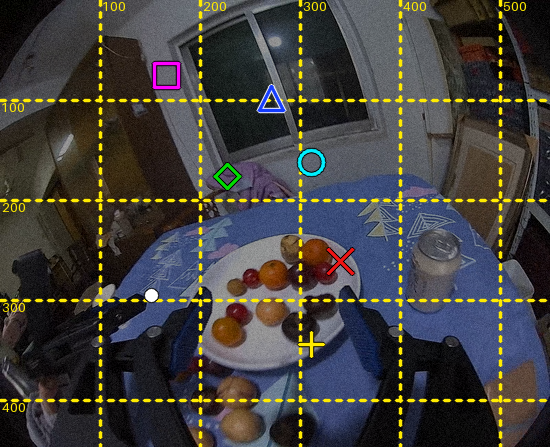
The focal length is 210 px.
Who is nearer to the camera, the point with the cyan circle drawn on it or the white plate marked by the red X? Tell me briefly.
Closer: the white plate marked by the red X

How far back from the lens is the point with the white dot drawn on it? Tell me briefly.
Roughly 16.7in.

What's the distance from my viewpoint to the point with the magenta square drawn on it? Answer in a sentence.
It's roughly 39.7in from the lens.

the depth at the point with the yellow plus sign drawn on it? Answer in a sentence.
The point with the yellow plus sign drawn on it sits about 8.6in away.

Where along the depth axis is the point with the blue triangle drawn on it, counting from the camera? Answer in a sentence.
The point with the blue triangle drawn on it sits about 47.0in away.

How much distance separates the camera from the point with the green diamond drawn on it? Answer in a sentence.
Its depth is about 44.9in.

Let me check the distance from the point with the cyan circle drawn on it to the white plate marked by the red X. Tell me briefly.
42.9in

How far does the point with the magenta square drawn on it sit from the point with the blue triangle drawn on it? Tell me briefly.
Around 30.3in, point to point.

